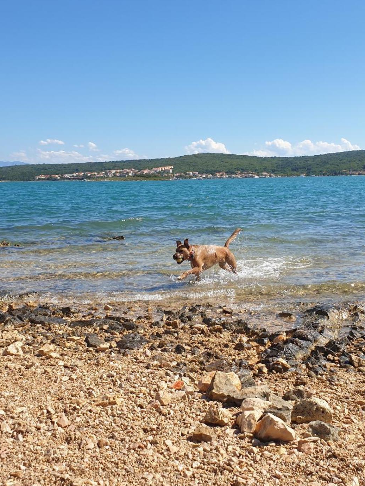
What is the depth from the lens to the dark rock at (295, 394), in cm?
500.8
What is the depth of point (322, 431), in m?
4.086
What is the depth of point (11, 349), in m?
6.215
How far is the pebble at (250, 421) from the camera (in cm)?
417.2
